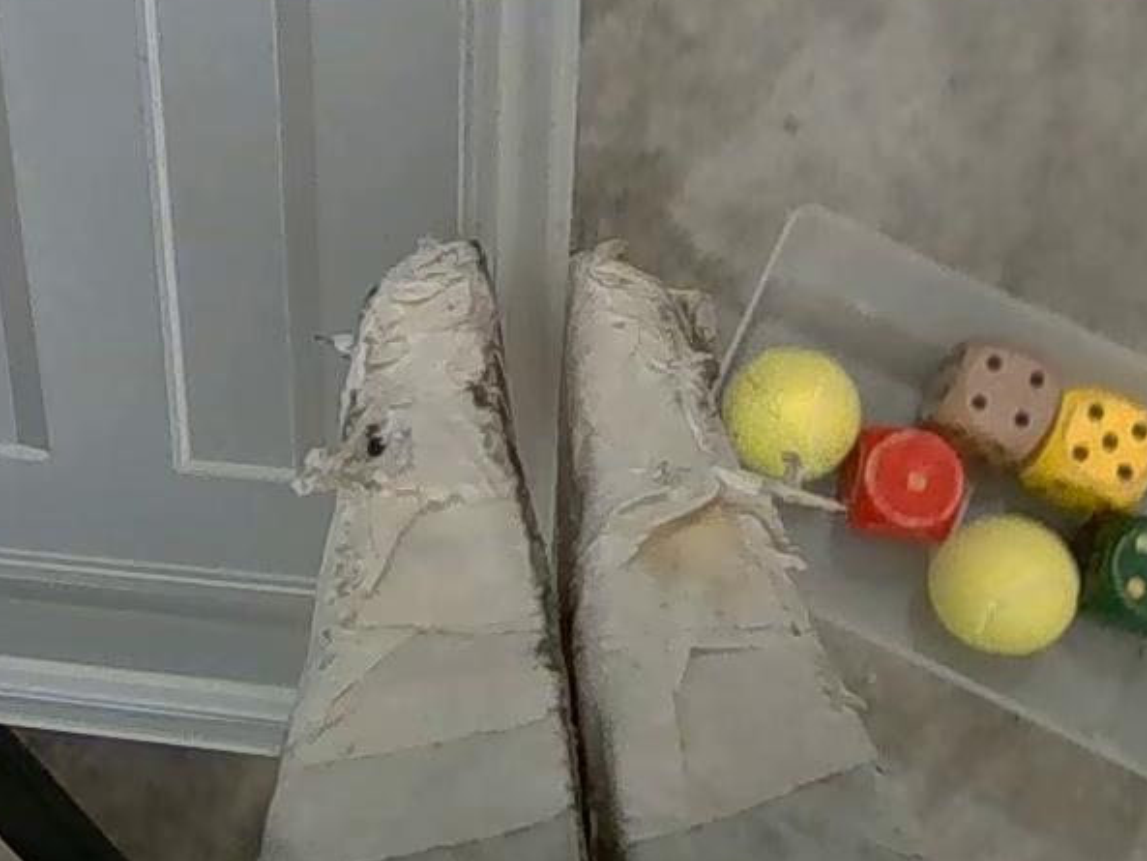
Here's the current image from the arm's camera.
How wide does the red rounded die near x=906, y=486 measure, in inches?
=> 2.3 inches
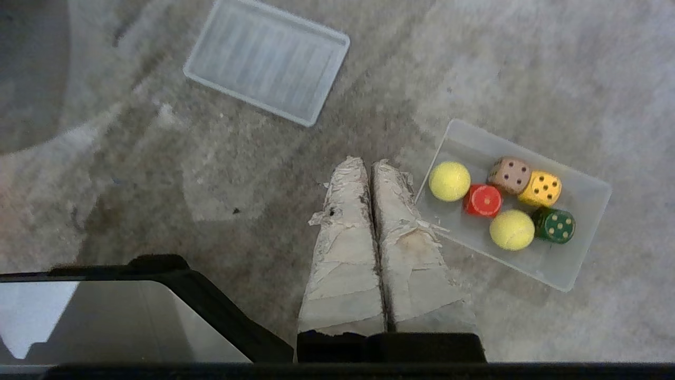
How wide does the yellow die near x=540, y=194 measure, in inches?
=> 2.0 inches
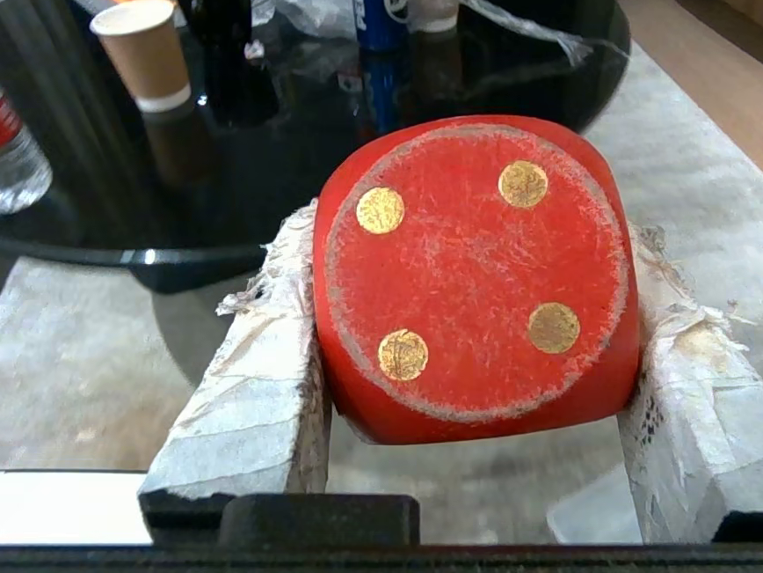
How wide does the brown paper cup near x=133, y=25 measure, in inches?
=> 2.7 inches
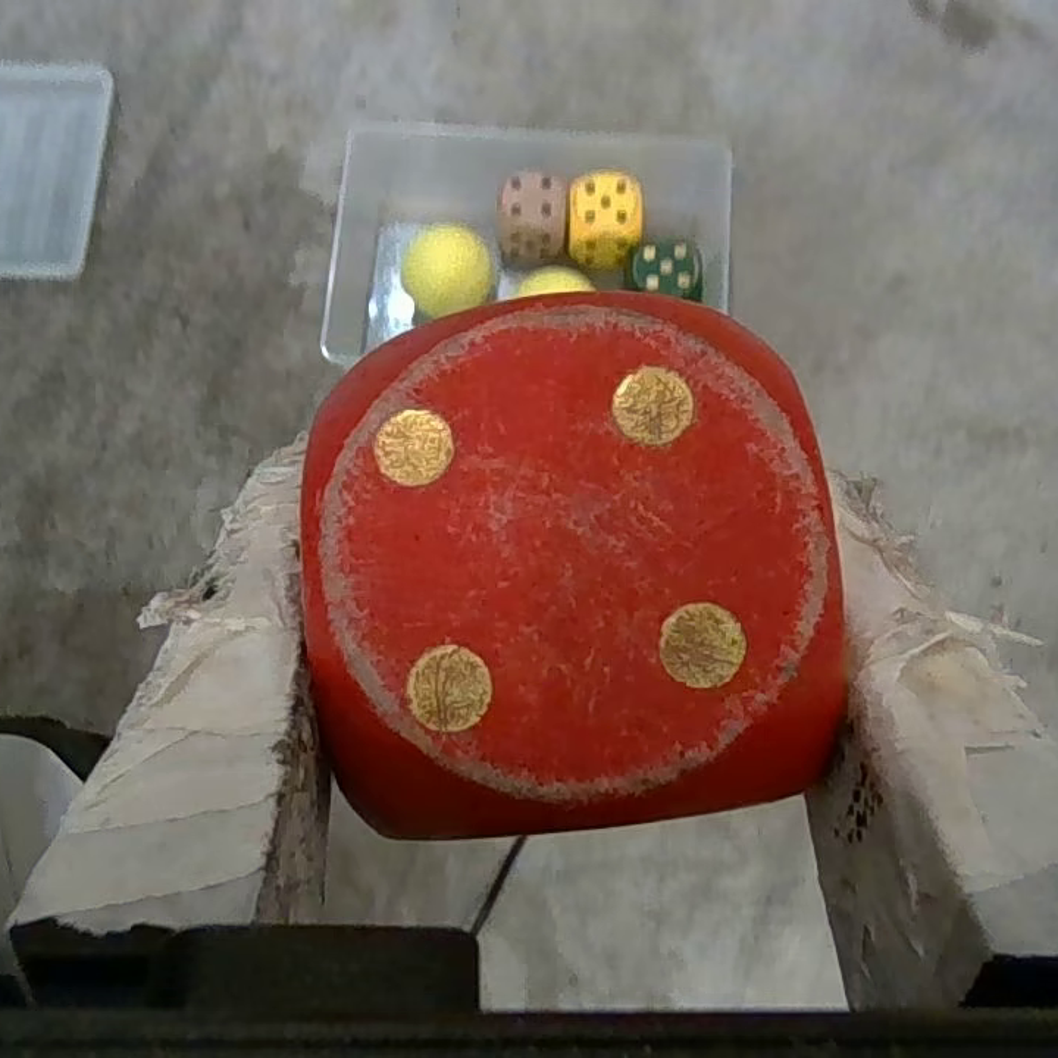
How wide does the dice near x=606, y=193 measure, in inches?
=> 2.0 inches
